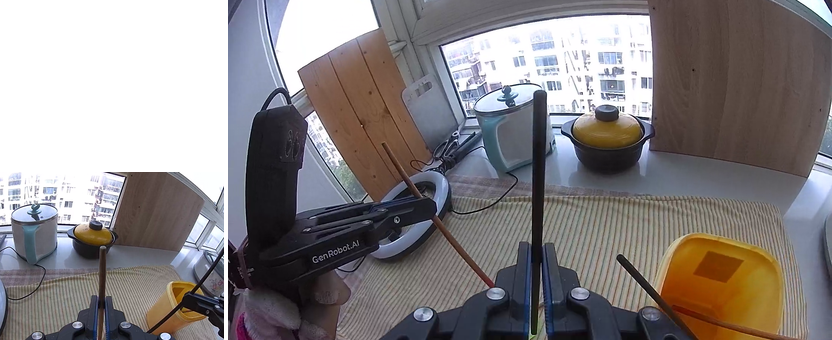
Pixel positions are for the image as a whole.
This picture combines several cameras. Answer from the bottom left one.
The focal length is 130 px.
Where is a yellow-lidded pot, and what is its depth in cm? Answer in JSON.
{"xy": [93, 239], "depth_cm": 43.8}
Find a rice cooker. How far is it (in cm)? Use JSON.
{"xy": [34, 235], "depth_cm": 32.0}
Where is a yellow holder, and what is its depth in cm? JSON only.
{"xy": [162, 306], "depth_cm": 28.7}
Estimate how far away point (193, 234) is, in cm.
89.3
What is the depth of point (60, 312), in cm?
31.1
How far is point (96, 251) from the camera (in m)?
0.46
